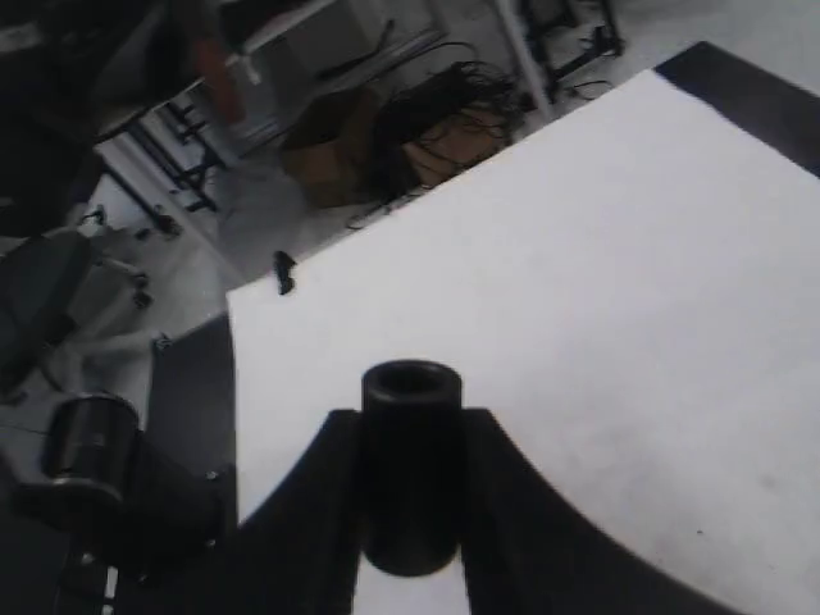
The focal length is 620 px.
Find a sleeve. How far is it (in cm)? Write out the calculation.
Position in the image: (410, 477)
Endpoints: (412, 360), (412, 577)
Apparent size = 577 - 360 = 217 px
Physical size ≈ 3.7 cm
Distance = focal length · physical size / apparent size = 620 · 3.7 / 217 = 10.6 cm
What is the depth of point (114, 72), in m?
0.221
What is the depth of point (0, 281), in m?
2.149
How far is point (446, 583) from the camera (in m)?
0.449
